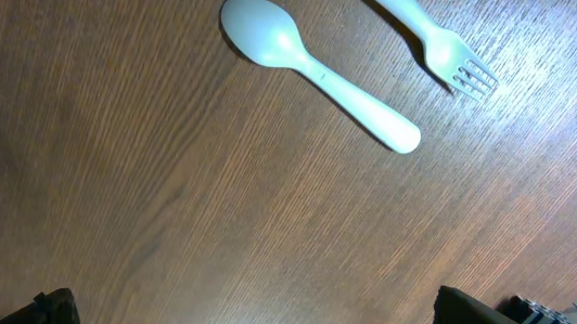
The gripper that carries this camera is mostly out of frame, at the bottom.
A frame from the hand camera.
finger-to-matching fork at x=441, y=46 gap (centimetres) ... 21.2
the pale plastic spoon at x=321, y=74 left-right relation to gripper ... right
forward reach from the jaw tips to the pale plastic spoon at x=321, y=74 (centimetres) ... 16.2
